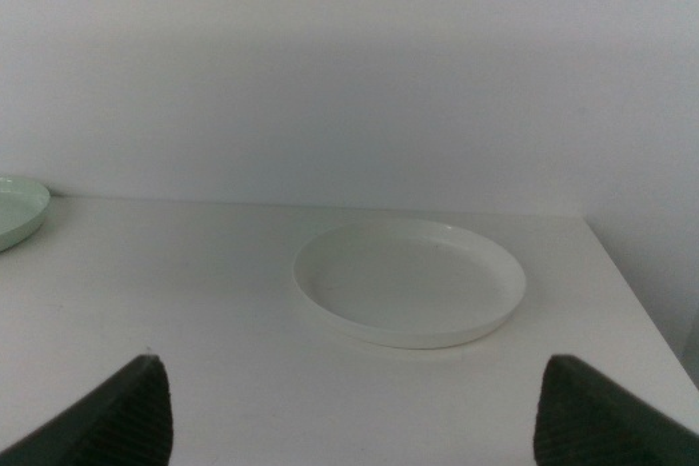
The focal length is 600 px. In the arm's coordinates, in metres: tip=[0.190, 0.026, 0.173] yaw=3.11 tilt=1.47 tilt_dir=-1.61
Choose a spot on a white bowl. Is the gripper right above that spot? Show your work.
White bowl: pixel (410, 279)
Spot straight below the gripper: below the picture
Error right in the picture ≈ 0.073 m
Error up in the picture ≈ 0.347 m
Picture right, in the arm's axes = (cos(yaw), sin(yaw)) = (cos(3.11), sin(3.11)) = (-1.000, 0.032)
Picture up, in the arm's axes = (-sin(yaw), cos(yaw)) = (-0.032, -1.000)
Move = error right · picture right + error up · picture up = 0.073 · (-1.000, 0.032) + 0.347 · (-0.032, -1.000) = (-0.084, -0.345) m
New position = tip + move = (0.190, 0.026) + (-0.084, -0.345) = (0.106, -0.319) m
Length of the move = √((-0.084)² + (-0.345)²) = 0.355 m
Lined up (within 0.02 m)? 0.355 ≥ 0.02, so no
